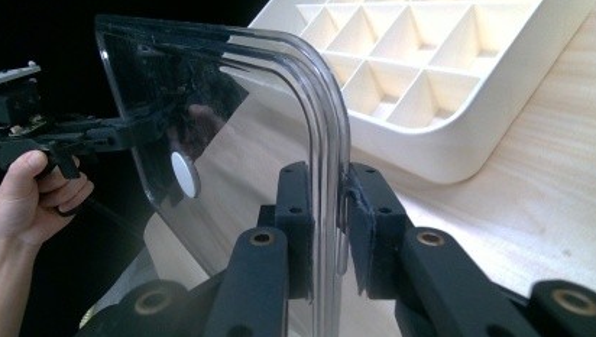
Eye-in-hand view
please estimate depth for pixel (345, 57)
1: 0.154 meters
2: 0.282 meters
2: 0.282 meters
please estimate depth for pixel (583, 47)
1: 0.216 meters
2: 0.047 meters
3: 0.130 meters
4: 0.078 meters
1: 0.216 meters
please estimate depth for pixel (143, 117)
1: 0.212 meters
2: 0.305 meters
2: 0.305 meters
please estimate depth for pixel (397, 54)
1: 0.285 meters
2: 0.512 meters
1: 0.285 meters
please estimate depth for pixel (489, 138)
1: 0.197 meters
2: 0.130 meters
1: 0.197 meters
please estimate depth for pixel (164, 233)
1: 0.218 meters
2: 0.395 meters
2: 0.395 meters
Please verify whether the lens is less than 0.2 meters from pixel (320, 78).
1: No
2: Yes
2: Yes
